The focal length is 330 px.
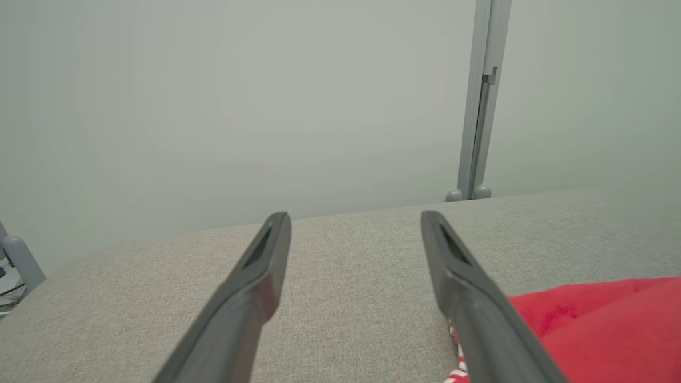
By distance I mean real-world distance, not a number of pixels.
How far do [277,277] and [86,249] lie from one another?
2.774ft

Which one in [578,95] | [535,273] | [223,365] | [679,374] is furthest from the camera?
[578,95]

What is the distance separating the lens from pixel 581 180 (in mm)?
754

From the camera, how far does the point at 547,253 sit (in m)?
0.30

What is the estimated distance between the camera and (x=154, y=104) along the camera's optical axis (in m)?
0.61

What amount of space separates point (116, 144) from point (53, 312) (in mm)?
415

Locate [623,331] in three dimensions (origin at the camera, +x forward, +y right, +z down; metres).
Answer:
(0.164, 0.159, 0.079)

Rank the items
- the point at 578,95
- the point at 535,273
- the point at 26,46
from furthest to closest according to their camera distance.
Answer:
the point at 578,95 > the point at 26,46 > the point at 535,273

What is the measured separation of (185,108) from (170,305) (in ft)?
1.43

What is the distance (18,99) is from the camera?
590mm

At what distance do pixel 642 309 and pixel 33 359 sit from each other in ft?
1.44

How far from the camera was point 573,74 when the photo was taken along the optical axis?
0.64 meters

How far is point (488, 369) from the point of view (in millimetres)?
59

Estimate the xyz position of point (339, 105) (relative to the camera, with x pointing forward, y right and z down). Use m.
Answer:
(0.639, 0.000, -0.167)

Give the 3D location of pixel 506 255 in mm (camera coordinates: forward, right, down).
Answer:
(304, 162, 63)

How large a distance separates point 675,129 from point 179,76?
1097 millimetres

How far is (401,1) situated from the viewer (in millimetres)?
568

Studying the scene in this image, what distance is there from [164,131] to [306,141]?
0.27 meters

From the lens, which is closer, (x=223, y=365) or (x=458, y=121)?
(x=223, y=365)

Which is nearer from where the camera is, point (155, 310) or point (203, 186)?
point (155, 310)

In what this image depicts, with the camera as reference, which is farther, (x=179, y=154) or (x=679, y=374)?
(x=179, y=154)

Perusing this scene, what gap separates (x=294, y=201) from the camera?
719 millimetres

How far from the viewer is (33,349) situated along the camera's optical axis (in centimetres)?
26.8
